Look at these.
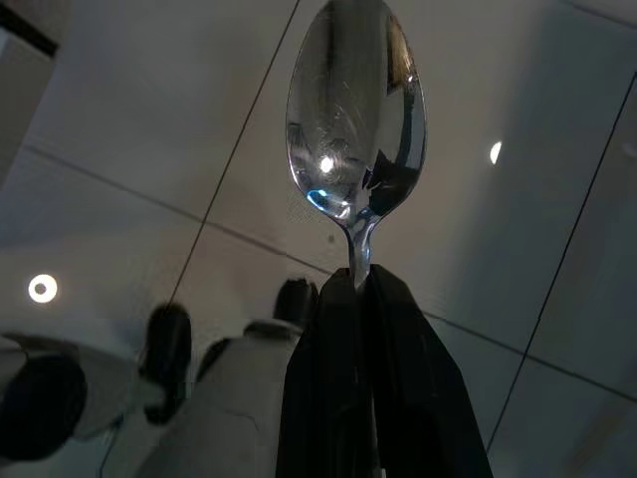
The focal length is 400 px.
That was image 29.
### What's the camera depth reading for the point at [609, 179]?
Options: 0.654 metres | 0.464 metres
0.654 metres

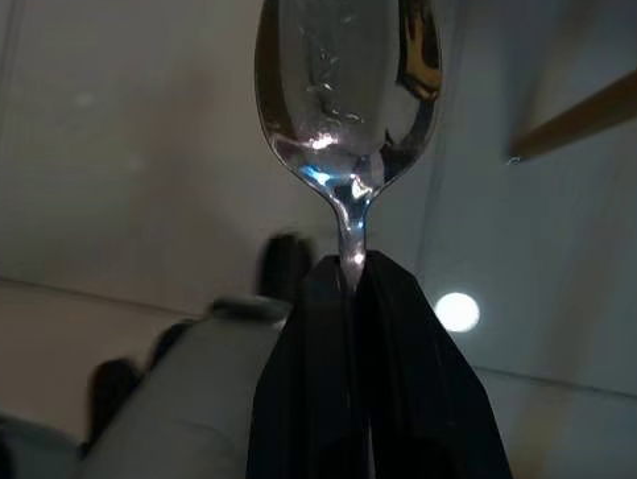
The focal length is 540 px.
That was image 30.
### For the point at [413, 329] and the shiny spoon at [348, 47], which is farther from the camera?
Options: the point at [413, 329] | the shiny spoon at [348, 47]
the shiny spoon at [348, 47]

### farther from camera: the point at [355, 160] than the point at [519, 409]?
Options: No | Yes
No

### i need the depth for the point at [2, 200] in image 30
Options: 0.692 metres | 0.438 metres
0.692 metres

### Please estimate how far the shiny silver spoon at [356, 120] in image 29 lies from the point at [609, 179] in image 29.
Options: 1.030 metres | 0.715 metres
0.715 metres

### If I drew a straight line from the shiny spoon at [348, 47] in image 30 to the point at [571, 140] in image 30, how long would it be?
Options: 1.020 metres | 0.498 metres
0.498 metres

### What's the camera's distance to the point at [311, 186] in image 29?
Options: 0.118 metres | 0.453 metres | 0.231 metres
0.118 metres

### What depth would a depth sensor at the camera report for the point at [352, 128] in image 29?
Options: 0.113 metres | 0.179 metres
0.113 metres

